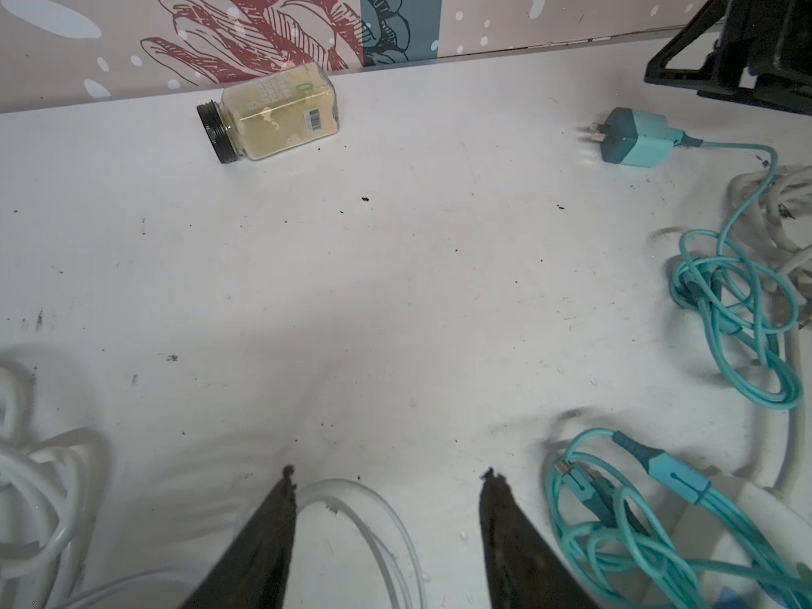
[request] Drawing a vertical divider line midway between the jar near 272,112 and the teal plug near 635,136, which side of it is the jar near 272,112 on, right or left?
[A] right
[B] left
[reply] B
[request] Suppose a calibration error shifted a marker from the jar near 272,112 to the teal plug near 635,136. In which direction is the shift, right or left?
[A] right
[B] left
[reply] A
